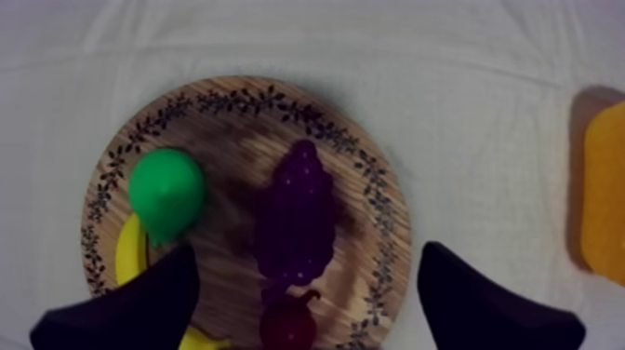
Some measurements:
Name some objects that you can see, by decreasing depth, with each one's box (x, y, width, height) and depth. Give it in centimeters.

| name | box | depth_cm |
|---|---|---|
| round wooden plate | [82, 76, 329, 273] | 29.9 |
| orange plastic object | [581, 102, 44, 184] | 28.2 |
| yellow banana | [115, 213, 116, 137] | 26.9 |
| dark red toy fruit | [260, 290, 60, 60] | 26.6 |
| green toy pear | [128, 148, 78, 98] | 24.8 |

